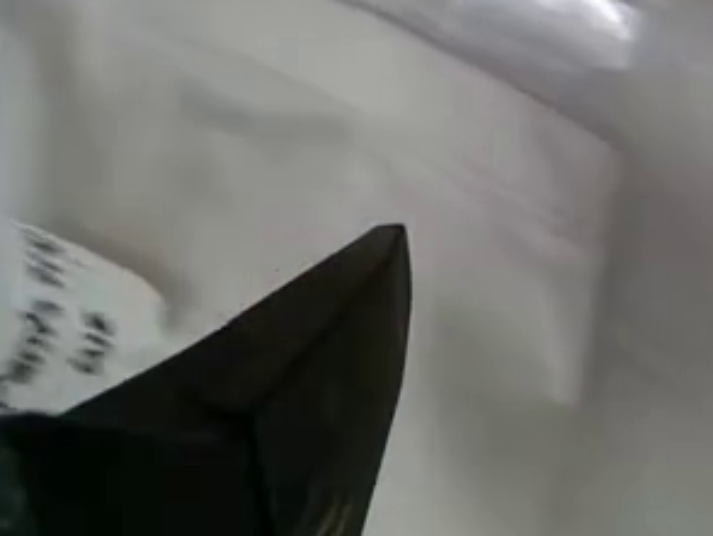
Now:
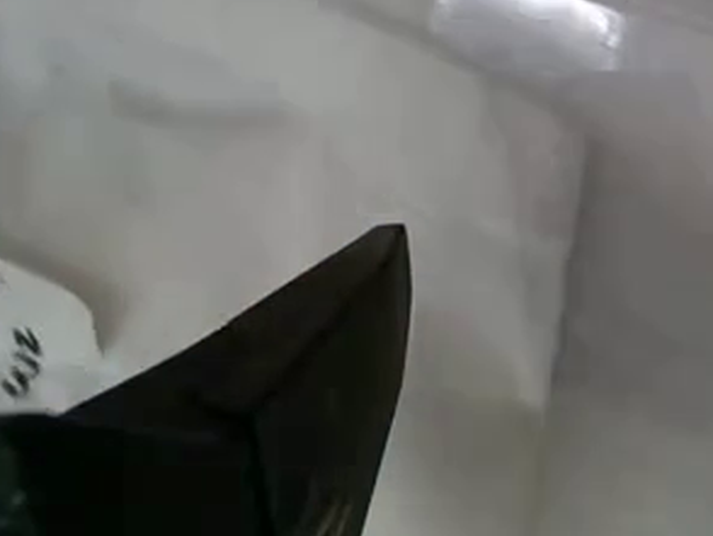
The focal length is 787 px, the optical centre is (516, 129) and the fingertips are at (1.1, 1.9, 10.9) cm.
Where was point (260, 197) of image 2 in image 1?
[312, 197]
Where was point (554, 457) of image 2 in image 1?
[580, 453]
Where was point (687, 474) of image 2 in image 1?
[705, 472]
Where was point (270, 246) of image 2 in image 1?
[319, 242]
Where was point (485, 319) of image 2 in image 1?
[515, 316]
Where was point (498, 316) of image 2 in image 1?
[528, 313]
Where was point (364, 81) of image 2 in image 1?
[408, 88]
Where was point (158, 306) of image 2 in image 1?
[217, 294]
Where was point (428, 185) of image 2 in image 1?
[463, 188]
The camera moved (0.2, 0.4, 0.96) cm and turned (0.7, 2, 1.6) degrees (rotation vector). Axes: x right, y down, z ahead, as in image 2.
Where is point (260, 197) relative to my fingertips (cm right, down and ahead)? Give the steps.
In image 1: (312, 197)
Lens distortion: small
With the camera's turn undone = (312, 197) rotated by (-0.7, -2, -1.6) degrees = (284, 214)
Disparity in x = 284 - 260 = 24 px
Pixels from centre = 284 - 516 = -232 px
Depth = (focal length * move right - pixels from centre * move ahead) / disparity = (787 * 0.2 - (-232) * 0.96) / 24 = (157.4 - (-222.72)) / 24 = 380.12 / 24 = 15.8 cm
Right of the camera = (x - centre x) * depth / focal length = (260 - 516) * 15.8 / 787 = -5.1 cm
Down from the camera = (y - centre y) * depth / focal length = (197 - 129) * 15.8 / 787 = 1.4 cm
Offset = (right, down, depth) - fingertips = (-5.1, 1.4, 15.8) - (1.1, 1.9, 10.9) = (-6.2, -0.5, 4.9) cm
Would closing now pinch that exact spot? no
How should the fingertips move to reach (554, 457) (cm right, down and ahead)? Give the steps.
In image 1: (580, 453)
Lens distortion: small
With the camera's turn undone = (580, 453) rotated by (-0.7, -2, -1.6) degrees = (562, 462)
Disparity in x = 562 - 554 = 8 px, too small to triangulate
Depth: about 14.6 cm
Right of the camera = (x - centre x) * depth / focal length = (554 - 516) * 14.6 / 787 = 0.7 cm
Down from the camera = (y - centre y) * depth / focal length = (457 - 129) * 14.6 / 787 = 6.1 cm
Offset = (right, down, depth) - fingertips = (0.7, 6.1, 14.6) - (1.1, 1.9, 10.9) = (-0.4, 4.2, 3.7) cm
Would closing now pinch that exact spot? no
